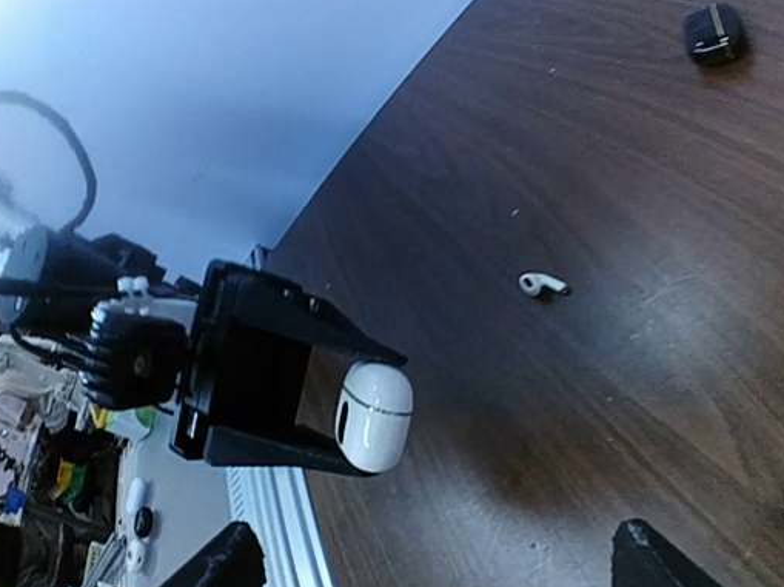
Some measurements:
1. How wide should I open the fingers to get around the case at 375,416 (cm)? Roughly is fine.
3 cm
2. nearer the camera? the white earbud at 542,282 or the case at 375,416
the case
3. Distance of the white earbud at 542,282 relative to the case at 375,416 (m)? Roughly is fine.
0.17 m
